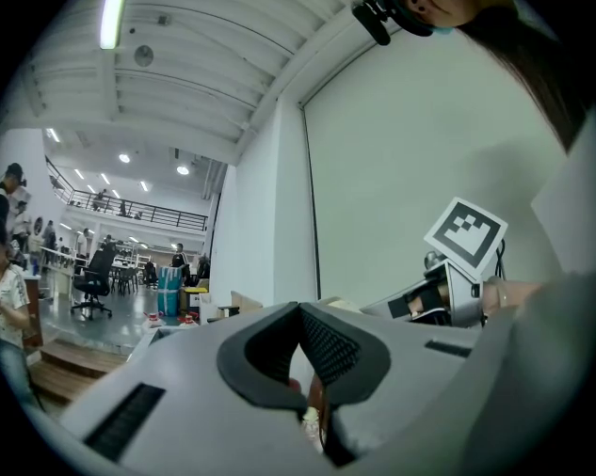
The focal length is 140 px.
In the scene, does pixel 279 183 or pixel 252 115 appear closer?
pixel 279 183

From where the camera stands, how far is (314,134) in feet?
2.865

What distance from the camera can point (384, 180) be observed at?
18.99 inches

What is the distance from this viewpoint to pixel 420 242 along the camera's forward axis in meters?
0.367

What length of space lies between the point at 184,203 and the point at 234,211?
20.238 ft

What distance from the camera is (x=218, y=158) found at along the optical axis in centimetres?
171.7

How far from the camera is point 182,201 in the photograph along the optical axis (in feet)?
17.439

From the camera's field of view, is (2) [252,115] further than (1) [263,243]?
Yes

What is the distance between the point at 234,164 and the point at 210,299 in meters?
2.244

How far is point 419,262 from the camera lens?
1.186 feet

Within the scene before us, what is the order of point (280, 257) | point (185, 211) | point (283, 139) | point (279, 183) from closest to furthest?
point (280, 257)
point (279, 183)
point (283, 139)
point (185, 211)

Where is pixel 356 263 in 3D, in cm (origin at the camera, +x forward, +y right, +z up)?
(53.7, 23.2, -10.4)

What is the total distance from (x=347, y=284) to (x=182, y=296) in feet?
9.980

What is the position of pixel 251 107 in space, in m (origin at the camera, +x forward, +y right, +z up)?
(1.271, -0.550, 1.542)

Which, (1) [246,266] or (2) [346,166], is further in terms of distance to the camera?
(1) [246,266]

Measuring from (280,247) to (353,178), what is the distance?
0.460 m

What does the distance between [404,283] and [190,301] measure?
114.01 inches

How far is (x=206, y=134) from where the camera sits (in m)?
1.499

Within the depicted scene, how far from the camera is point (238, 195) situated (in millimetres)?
1414

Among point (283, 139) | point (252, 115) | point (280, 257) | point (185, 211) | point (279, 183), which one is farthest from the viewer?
point (185, 211)

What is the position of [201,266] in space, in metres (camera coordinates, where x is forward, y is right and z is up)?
(4.343, -3.328, -1.010)

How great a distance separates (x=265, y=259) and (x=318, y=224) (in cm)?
31.9

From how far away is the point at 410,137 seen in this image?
0.396 meters
